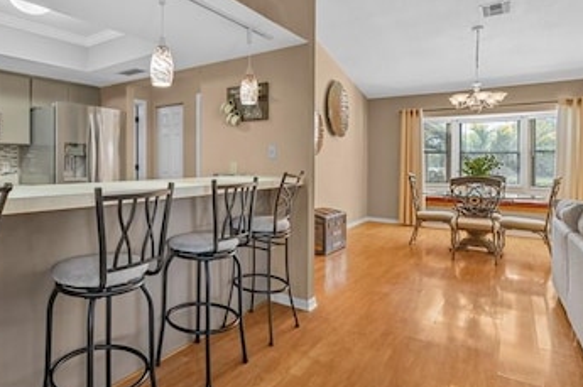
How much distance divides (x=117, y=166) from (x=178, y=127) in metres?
0.93

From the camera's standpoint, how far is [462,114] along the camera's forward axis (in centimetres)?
759

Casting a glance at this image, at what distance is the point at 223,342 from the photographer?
2525mm

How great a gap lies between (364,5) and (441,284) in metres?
3.06

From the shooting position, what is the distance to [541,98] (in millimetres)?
7113

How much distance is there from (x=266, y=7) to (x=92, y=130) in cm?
270

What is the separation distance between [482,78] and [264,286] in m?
5.41

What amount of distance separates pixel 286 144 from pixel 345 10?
2.46 meters

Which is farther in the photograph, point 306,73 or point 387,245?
point 387,245

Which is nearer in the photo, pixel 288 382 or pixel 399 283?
pixel 288 382

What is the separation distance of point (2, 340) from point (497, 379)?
7.91ft

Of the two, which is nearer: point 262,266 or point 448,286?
point 262,266

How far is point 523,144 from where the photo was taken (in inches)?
300

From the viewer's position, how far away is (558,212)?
380 centimetres

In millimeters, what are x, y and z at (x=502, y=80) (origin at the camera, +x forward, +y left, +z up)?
(7059, -3041, 1769)

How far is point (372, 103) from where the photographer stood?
8072 millimetres

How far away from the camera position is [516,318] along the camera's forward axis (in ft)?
11.1

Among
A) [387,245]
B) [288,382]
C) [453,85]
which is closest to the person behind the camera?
[288,382]

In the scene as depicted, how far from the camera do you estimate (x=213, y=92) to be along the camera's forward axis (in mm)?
3501

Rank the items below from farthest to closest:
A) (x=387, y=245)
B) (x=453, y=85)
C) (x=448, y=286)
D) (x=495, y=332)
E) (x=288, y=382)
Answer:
(x=453, y=85)
(x=387, y=245)
(x=448, y=286)
(x=495, y=332)
(x=288, y=382)

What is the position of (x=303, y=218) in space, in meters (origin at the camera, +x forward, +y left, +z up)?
(3.20, -0.04, -0.19)

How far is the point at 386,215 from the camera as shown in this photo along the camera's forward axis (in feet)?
26.3

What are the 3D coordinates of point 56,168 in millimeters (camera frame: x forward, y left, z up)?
(3868, 2588, 277)
